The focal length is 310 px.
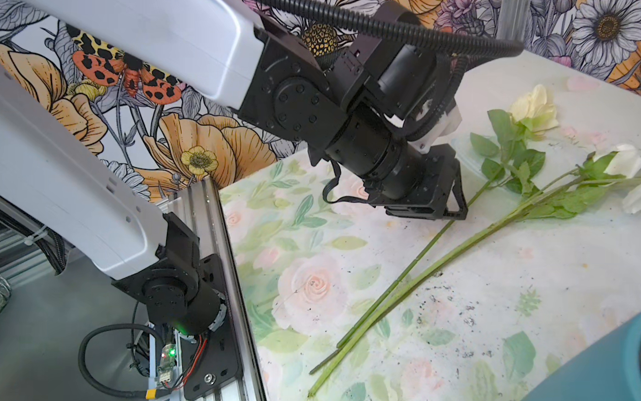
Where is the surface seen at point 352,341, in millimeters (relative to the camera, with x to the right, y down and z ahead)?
(38, 155, 340)

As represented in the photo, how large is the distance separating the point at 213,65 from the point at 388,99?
13.1 cm

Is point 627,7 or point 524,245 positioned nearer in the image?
point 524,245

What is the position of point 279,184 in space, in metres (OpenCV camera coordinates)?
(-0.074, -0.022, 0.586)

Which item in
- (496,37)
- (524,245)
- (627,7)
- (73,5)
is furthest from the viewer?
(496,37)

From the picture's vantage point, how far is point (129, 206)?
0.961 feet

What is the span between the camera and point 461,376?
0.942 ft

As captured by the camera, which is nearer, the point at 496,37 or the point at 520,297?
the point at 520,297

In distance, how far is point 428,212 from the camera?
1.042ft

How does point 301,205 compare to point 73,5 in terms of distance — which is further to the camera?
point 301,205

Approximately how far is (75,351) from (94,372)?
65 millimetres

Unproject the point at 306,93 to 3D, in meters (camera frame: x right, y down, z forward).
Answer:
(-0.009, -0.071, 0.241)

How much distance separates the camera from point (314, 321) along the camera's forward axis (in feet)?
1.245

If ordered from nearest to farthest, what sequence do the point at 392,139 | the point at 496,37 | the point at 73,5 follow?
the point at 73,5, the point at 392,139, the point at 496,37

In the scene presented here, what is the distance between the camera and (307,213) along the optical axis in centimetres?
51.4

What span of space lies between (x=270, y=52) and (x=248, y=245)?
13.06 inches

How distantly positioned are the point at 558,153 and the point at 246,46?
475 millimetres

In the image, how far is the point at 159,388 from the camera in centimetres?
36.5

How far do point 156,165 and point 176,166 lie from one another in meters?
0.032

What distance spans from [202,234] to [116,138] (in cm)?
20.9

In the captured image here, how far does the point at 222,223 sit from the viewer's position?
55.7 cm

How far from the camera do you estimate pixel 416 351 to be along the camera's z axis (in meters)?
0.317

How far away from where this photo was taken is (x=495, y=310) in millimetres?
324
